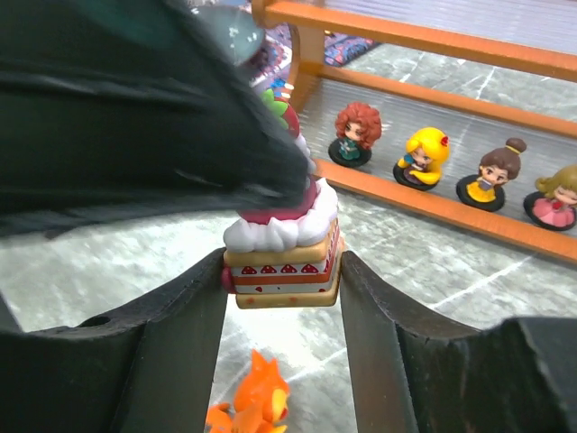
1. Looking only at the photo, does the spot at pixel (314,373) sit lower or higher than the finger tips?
lower
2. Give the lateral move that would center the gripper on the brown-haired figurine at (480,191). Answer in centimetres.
right 17.9 cm
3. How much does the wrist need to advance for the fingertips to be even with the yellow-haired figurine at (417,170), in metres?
0.170 m
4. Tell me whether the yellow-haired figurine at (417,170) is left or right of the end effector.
right
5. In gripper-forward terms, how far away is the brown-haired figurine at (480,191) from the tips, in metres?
0.150 m
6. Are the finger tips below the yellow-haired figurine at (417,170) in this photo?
yes
